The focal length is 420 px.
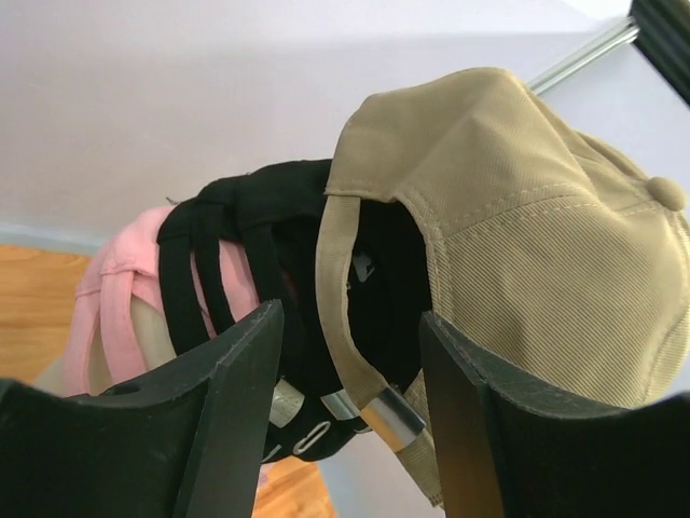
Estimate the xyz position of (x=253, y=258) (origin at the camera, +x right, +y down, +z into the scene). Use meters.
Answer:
(-0.046, -0.002, 0.196)

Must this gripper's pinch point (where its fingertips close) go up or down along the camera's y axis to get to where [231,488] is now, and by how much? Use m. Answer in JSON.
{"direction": "down", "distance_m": 0.030}

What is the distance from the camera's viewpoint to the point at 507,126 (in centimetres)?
16.6

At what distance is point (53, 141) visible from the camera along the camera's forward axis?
1.583ft

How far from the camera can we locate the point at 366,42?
1.827 feet

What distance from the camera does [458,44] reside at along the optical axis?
638 millimetres

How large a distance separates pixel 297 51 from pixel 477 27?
28.7cm

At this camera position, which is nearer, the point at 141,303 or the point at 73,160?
the point at 141,303

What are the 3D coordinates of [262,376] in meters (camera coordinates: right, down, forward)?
(-0.024, 0.031, 0.115)

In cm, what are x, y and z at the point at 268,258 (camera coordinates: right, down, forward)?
(-3.8, -0.2, 19.5)

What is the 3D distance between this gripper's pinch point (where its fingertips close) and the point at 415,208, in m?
0.051

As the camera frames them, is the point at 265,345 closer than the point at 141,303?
Yes

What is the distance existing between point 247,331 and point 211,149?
561 millimetres

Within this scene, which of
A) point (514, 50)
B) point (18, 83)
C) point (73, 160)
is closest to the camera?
point (18, 83)

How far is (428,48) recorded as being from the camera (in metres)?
0.615

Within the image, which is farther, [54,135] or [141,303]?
[54,135]

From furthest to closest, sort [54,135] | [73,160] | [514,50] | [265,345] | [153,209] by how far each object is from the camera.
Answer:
[514,50]
[73,160]
[54,135]
[153,209]
[265,345]

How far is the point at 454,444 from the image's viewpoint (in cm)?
9.4

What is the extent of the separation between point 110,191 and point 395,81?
0.454 m

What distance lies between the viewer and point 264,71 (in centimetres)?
52.7

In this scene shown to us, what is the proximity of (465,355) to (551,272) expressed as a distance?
0.232 feet

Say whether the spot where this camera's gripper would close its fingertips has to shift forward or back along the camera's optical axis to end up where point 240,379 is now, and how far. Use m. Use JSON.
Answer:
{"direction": "back", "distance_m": 0.055}

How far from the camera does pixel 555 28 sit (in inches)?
27.46

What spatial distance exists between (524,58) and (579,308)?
73.8 centimetres

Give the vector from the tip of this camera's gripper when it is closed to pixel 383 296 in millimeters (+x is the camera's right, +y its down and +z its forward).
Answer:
(16, -2, 56)

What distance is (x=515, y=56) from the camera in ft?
2.381

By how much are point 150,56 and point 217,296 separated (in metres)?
0.375
